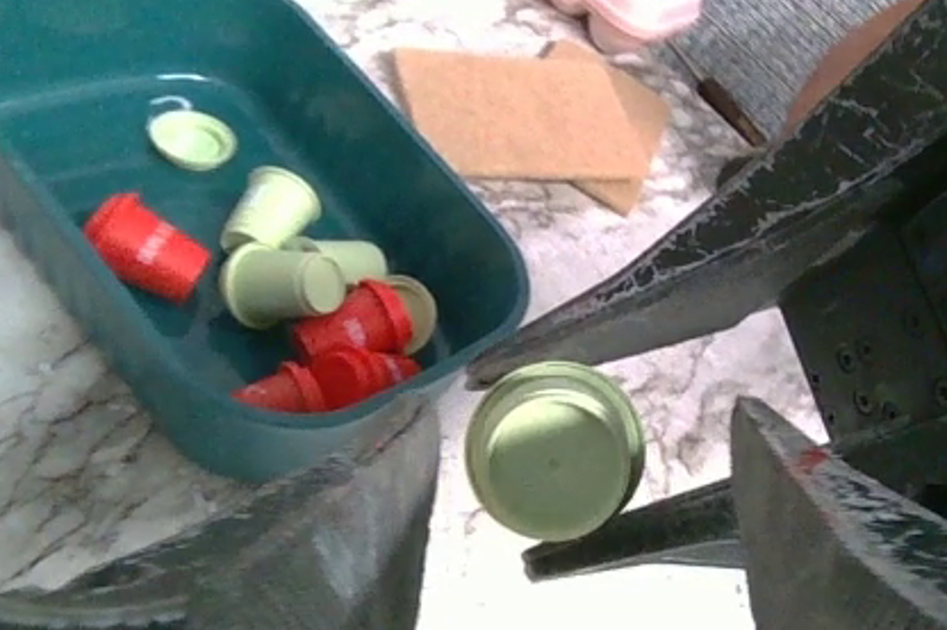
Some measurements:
- How broad is the pale mint-green tapered coffee capsule @ (x=267, y=285)? (in m)
- 0.029 m
- Could you tell me how long the pale mint-green tapered coffee capsule @ (x=267, y=285) is in the real world? (in m)
- 0.047 m
